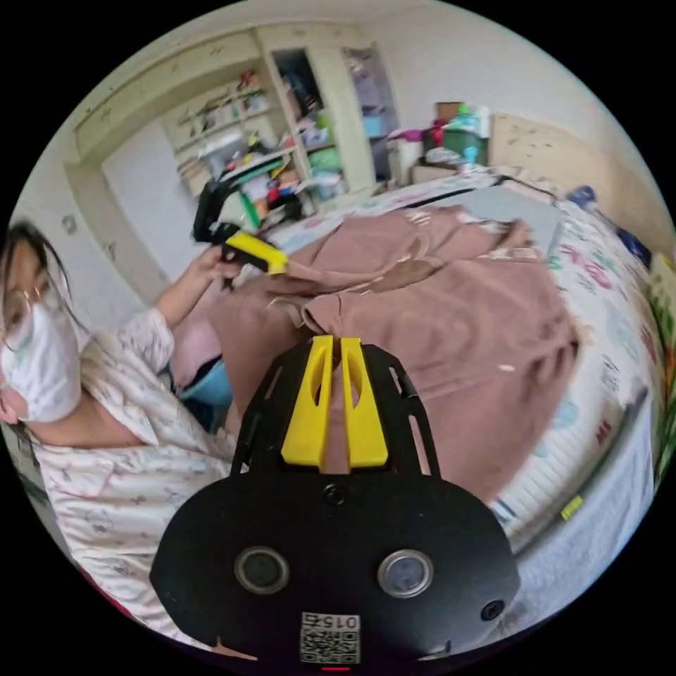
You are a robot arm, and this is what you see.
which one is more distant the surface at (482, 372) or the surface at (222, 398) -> surface at (222, 398)
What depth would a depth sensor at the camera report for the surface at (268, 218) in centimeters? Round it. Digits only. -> 342
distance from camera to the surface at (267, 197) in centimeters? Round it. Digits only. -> 311
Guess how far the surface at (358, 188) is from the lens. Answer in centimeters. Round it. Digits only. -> 329
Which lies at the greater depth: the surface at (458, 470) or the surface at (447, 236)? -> surface at (447, 236)
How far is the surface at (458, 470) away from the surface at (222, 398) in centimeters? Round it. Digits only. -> 125
